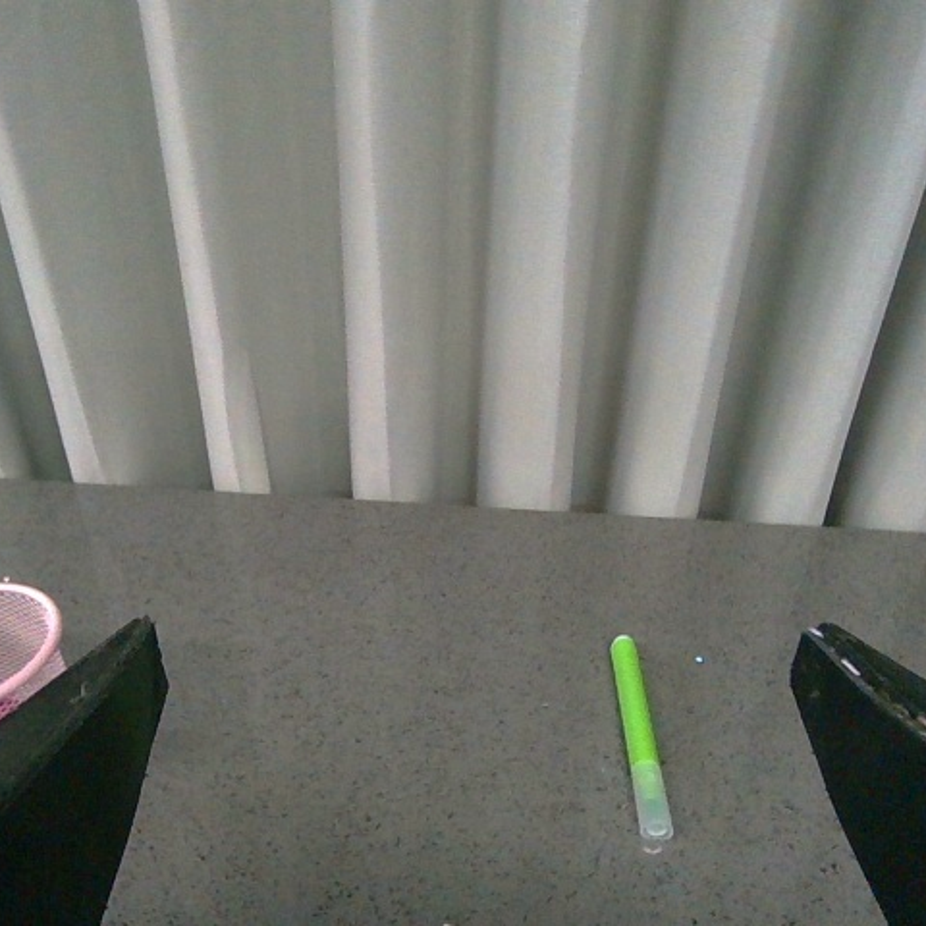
What left/right and up/down correction puts the green marker at (641, 739) dead ahead of the jaws? Shift it 4.7 inches to the right and 10.1 inches down.
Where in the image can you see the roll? I can't find the roll in this picture.
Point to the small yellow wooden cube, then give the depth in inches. I can't see the small yellow wooden cube here.
